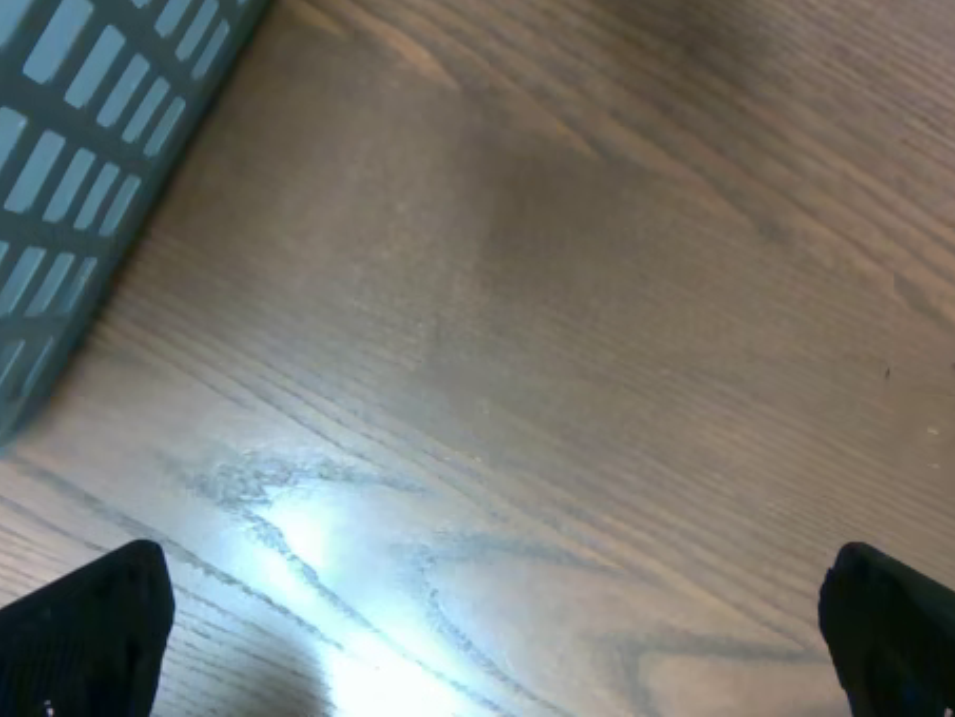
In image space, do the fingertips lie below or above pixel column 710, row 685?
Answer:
In the photo, the fingertips are above pixel column 710, row 685.
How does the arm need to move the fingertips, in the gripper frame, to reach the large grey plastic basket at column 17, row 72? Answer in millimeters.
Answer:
You'd move 123 mm to the left, 57 mm up and 118 mm forward.
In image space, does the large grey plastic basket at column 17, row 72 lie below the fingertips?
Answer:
No.
